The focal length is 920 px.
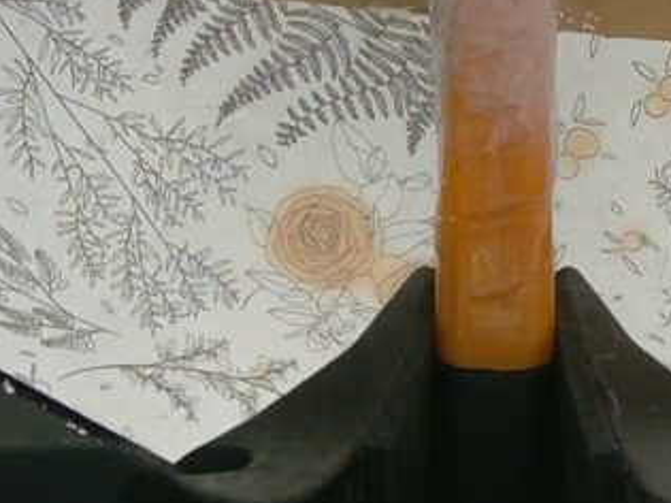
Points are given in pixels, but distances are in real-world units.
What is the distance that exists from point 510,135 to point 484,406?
0.04 metres

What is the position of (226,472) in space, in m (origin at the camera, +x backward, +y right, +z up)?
(-0.072, -0.008, -0.016)

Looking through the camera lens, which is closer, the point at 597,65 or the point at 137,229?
the point at 597,65

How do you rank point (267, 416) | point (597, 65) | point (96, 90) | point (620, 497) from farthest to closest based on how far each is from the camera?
point (96, 90) → point (597, 65) → point (267, 416) → point (620, 497)

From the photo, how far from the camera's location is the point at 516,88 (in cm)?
12.1

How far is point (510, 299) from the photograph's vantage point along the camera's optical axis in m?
0.12

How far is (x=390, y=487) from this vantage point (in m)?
0.09

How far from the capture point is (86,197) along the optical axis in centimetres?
34.3

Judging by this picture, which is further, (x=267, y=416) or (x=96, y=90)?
(x=96, y=90)

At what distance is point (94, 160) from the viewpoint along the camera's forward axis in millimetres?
338

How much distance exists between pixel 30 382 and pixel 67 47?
0.428 ft

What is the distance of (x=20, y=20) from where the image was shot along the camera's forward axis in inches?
12.61

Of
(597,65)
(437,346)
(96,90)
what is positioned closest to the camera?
(437,346)

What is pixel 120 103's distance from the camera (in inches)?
12.92

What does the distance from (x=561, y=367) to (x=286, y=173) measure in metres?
0.23

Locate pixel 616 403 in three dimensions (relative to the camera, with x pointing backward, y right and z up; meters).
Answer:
(-0.087, 0.027, -0.015)

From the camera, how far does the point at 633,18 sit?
183 millimetres

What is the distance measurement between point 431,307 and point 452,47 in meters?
0.04

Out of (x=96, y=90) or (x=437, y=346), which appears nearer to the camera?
(x=437, y=346)

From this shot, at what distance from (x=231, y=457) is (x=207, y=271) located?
0.28 metres

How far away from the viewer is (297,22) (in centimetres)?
31.1

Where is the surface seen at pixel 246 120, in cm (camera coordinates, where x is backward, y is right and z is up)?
(-32.6, -3.0, 4.6)

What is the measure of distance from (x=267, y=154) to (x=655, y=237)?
14.4 centimetres
